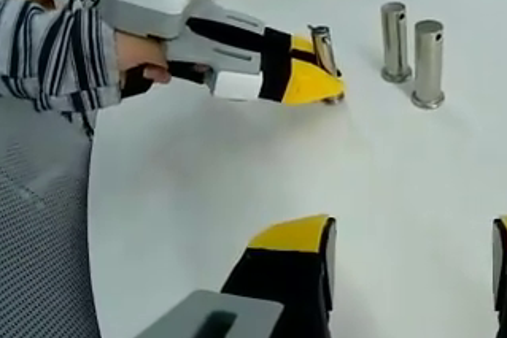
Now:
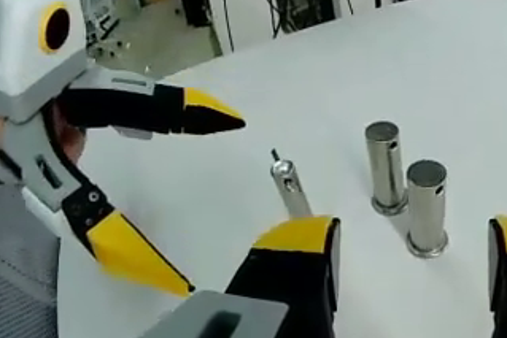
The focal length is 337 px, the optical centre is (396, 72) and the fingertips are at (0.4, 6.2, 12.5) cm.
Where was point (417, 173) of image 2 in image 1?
[421, 27]
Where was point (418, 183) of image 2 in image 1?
[421, 31]
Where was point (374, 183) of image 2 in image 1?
[385, 59]
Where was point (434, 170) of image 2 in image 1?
[434, 24]
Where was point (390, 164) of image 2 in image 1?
[398, 35]
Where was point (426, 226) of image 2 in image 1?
[427, 77]
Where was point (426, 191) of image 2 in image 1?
[427, 38]
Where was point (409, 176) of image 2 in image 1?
[414, 35]
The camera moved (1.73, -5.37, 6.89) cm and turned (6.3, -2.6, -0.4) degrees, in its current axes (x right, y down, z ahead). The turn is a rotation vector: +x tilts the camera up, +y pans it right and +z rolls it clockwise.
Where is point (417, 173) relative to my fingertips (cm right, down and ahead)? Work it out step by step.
Match in image 1: (421, 27)
Lens distortion: small
Corrected for the turn = (421, 27) rotated by (-6.3, 2.6, 0.4) degrees = (436, 64)
Parallax in y = 64 - 173 = -109 px
Pixels from centre = 64 - 72 = -8 px
Depth = (focal length * move down - pixels from centre * move ahead) / parallax = (337 * (-5.37) - (-8) * 6.89) / (-109) = (-1809.69 - (-55.12)) / (-109) = -1754.57 / (-109) = 16.1 cm
Right of the camera ~ 1.1 cm
Down from the camera ~ 5.0 cm
Offset = (right, down, depth) - fingertips = (1.1, 5.0, 16.1) - (0.4, 6.2, 12.5) = (0.7, -1.2, 3.6) cm
Between the fingers? no
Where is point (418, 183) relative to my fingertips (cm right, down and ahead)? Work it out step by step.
Match in image 1: (421, 31)
Lens distortion: small
Corrected for the turn = (421, 31) rotated by (-6.3, 2.6, 0.4) degrees = (436, 68)
Parallax in y = 68 - 183 = -115 px
Pixels from centre = 68 - 72 = -4 px
Depth = (focal length * move down - pixels from centre * move ahead) / parallax = (337 * (-5.37) - (-4) * 6.89) / (-115) = (-1809.69 - (-27.56)) / (-115) = -1782.13 / (-115) = 15.5 cm
Right of the camera ~ 1.1 cm
Down from the camera ~ 5.3 cm
Offset = (right, down, depth) - fingertips = (1.1, 5.3, 15.5) - (0.4, 6.2, 12.5) = (0.7, -0.9, 3.0) cm
Between the fingers? no
